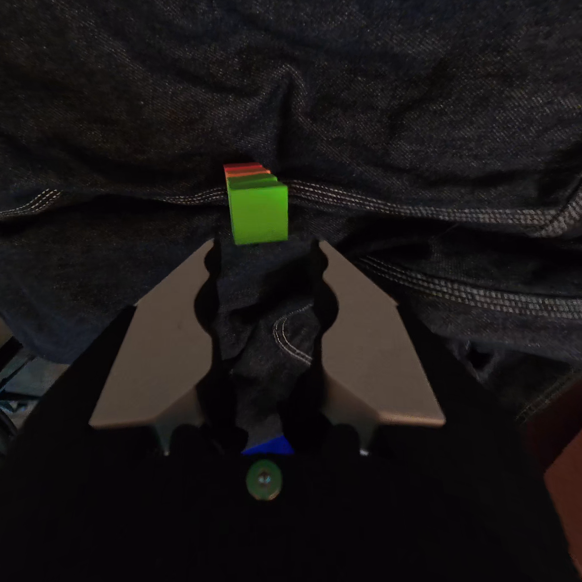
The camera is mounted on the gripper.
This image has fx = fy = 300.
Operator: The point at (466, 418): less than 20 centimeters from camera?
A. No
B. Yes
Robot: B
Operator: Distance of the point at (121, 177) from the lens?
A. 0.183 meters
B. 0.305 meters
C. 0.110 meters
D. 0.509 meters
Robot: A
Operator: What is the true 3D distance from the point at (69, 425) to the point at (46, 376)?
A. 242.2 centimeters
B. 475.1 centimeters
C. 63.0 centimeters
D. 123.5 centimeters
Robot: A
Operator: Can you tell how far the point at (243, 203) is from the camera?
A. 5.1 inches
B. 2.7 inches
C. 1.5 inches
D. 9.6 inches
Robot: A
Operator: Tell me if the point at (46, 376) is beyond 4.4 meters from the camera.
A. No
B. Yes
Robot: A
